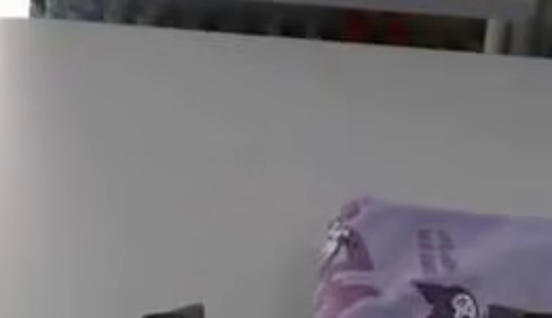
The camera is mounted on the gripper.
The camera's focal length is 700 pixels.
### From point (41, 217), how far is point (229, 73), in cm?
20.5 centimeters

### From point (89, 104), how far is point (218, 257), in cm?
17.9 centimeters

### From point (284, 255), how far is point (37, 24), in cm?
35.7 centimeters

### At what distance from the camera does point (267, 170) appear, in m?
0.384 meters

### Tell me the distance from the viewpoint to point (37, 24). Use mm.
572 millimeters

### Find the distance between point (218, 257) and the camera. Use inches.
12.3 inches

